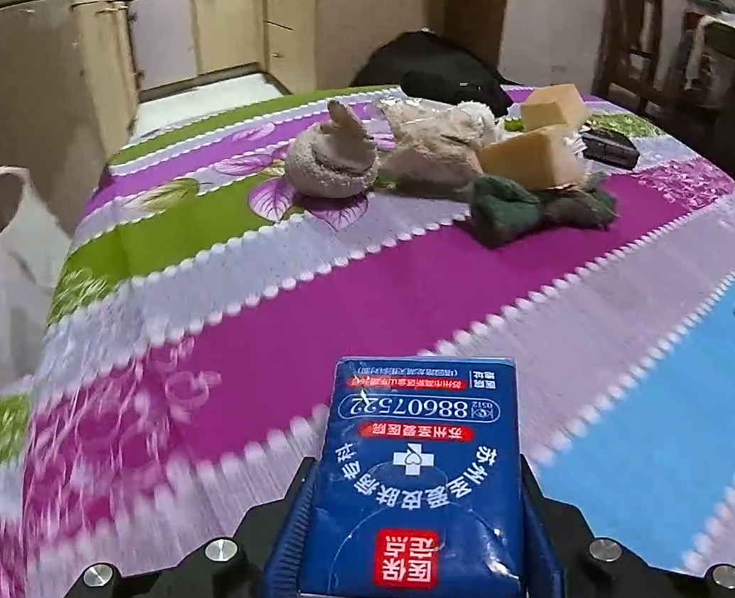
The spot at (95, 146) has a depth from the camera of 99.0 centimetres.
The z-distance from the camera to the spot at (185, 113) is 209.9 centimetres.
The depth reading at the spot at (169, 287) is 19.1 centimetres.
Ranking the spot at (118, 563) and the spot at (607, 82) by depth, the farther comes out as the spot at (607, 82).
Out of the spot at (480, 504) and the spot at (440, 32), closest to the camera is the spot at (480, 504).
